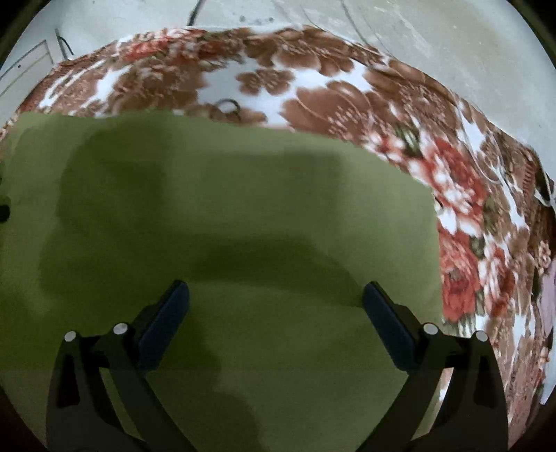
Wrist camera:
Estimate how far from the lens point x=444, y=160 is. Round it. 25 centimeters
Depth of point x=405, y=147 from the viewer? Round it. 25 centimeters
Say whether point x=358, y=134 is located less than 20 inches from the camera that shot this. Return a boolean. true
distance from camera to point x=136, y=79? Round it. 25 centimeters
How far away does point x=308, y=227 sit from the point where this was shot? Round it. 13 centimeters
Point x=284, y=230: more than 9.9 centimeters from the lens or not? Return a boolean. true
